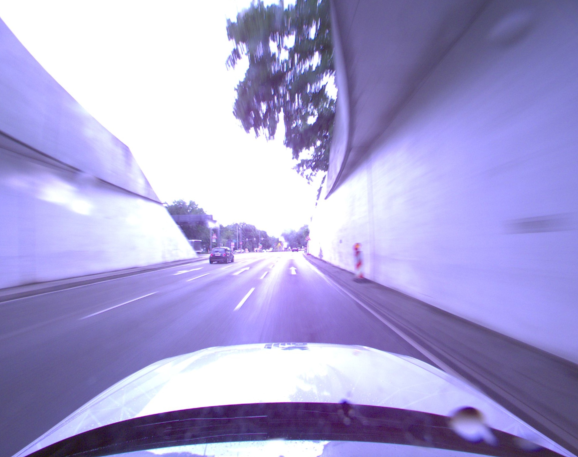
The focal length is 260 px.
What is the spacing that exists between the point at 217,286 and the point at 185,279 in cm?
275

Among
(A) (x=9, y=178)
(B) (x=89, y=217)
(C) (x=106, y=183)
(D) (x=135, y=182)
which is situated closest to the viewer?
(A) (x=9, y=178)

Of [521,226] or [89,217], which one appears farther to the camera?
[89,217]

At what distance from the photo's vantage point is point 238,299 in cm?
712

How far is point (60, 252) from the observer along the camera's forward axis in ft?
36.3

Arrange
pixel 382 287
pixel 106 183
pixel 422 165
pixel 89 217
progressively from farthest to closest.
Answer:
1. pixel 106 183
2. pixel 89 217
3. pixel 382 287
4. pixel 422 165

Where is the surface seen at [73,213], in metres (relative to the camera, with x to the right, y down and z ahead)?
(-10.00, -0.67, 11.94)

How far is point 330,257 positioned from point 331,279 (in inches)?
306

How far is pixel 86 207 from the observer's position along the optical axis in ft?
41.8

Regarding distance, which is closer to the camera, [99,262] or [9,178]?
[9,178]

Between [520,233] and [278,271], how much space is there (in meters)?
12.0

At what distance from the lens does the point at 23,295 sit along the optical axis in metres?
7.45

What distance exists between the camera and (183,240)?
25684 millimetres

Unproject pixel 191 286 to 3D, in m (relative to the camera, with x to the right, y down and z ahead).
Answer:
(-3.56, 2.10, 9.34)

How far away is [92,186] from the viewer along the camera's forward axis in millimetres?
13227

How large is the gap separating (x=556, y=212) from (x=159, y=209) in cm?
2214

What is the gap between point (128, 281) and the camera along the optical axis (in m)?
10.4

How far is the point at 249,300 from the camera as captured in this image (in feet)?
23.0

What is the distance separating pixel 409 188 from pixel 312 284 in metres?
4.96

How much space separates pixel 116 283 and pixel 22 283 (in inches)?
111

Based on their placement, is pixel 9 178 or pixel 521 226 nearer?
pixel 521 226

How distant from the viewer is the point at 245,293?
7970 mm

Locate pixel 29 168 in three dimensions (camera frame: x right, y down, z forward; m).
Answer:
(-9.93, -2.23, 9.90)
